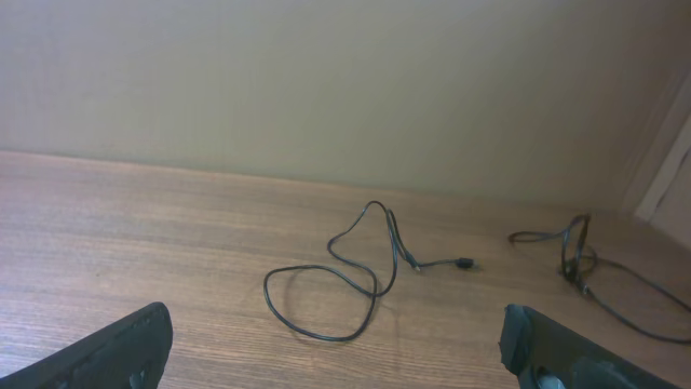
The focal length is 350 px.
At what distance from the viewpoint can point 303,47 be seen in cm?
55.5

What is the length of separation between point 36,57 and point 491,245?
781 millimetres

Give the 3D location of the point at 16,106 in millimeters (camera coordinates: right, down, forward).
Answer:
(-570, -153, 608)

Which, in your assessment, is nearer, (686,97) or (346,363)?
(346,363)

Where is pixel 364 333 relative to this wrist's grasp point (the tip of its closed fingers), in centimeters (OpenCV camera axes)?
(2.1, 9.8, 23.7)

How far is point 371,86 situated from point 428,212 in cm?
22.6

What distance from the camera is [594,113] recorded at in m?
0.578

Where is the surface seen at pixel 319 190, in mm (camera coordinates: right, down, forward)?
(-40, -5, 606)

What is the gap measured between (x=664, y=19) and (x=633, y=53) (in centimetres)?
5.3

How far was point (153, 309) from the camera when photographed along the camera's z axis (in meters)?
0.086

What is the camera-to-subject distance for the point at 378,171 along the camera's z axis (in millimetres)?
638

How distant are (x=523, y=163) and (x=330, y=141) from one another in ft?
1.129

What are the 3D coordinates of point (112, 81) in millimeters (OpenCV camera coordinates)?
(-388, -189, 586)

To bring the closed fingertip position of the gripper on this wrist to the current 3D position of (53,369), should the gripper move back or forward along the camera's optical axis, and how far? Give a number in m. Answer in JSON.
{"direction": "back", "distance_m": 0.036}

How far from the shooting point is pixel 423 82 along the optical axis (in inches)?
22.50

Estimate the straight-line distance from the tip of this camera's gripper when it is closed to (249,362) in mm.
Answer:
237

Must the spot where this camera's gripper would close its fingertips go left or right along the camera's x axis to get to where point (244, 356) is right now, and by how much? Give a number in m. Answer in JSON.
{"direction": "left", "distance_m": 0.083}

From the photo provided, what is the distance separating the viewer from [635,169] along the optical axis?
2.022 ft

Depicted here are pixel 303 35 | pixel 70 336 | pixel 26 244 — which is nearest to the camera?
pixel 70 336

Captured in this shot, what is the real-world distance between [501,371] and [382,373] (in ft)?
0.354

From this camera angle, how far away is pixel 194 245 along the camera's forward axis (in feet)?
1.413

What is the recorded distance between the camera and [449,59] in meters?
0.556

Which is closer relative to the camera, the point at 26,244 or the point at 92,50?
the point at 26,244

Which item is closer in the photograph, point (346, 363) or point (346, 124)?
point (346, 363)

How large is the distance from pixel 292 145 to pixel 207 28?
8.90 inches

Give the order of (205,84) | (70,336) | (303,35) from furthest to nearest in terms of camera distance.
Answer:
(205,84) > (303,35) > (70,336)

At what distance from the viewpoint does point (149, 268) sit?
384 mm
